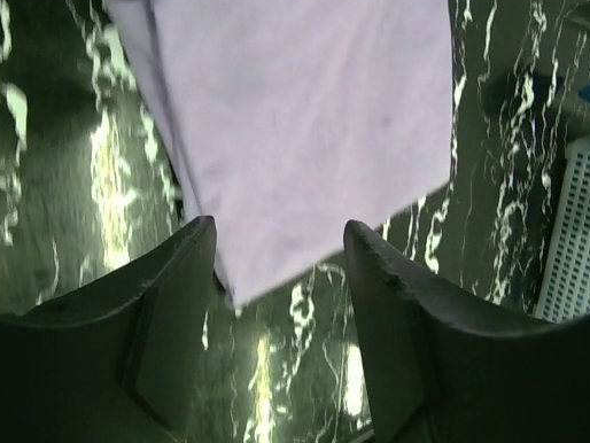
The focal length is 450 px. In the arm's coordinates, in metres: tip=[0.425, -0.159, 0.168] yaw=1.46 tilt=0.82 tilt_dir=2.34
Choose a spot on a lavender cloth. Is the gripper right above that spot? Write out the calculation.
Lavender cloth: at (295, 75)
Spot straight below the gripper: (137, 147)
Error right in the picture ≈ 0.095 m
Error up in the picture ≈ 0.043 m
Picture right, in the arm's axes = (cos(yaw), sin(yaw)) = (cos(1.46), sin(1.46)) = (0.111, 0.994)
Picture up, in the arm's axes = (-sin(yaw), cos(yaw)) = (-0.994, 0.111)
Move = error right × picture right + error up × picture up = 0.095 × (0.111, 0.994) + 0.043 × (-0.994, 0.111) = (-0.032, 0.099) m
Goal = tip + move = (0.425, -0.159) + (-0.032, 0.099) = (0.393, -0.060) m
Distance to move = √((-0.032)² + 0.099²) = 0.104 m
Lined up (within 0.02 m)? 0.104 ≥ 0.02, so no
